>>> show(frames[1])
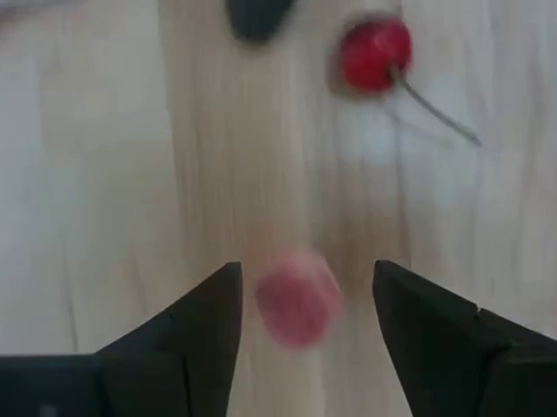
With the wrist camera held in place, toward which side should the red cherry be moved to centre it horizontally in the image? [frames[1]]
left
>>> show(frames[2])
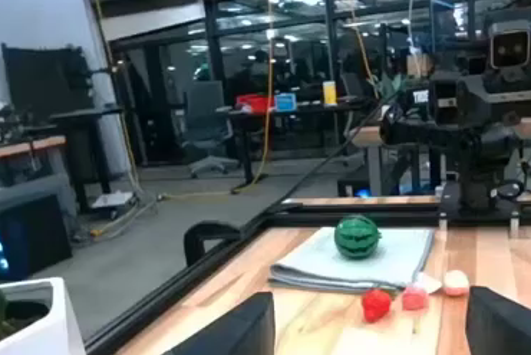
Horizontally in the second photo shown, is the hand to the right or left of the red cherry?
left
